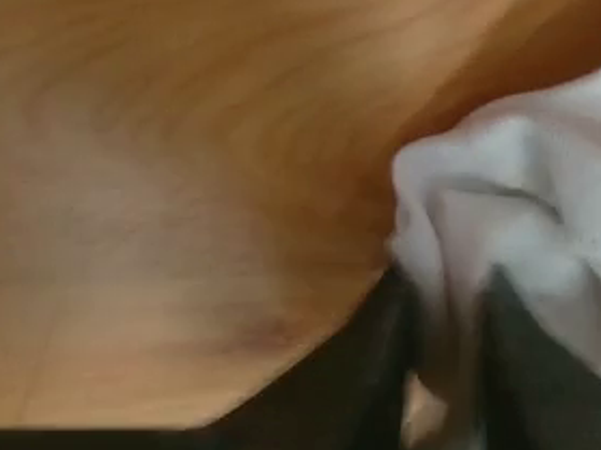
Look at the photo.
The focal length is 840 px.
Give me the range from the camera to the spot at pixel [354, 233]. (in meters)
It's about 0.142 m away.
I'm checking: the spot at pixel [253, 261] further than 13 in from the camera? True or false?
False.
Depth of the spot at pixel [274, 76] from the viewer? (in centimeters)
The camera is 11.0 cm from the spot at pixel [274, 76].
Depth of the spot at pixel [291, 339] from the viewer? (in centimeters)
Approximately 16.2 cm.
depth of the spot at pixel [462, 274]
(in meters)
Roughly 0.129 m.
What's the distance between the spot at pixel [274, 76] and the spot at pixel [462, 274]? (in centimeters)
Estimated: 4.3 cm.
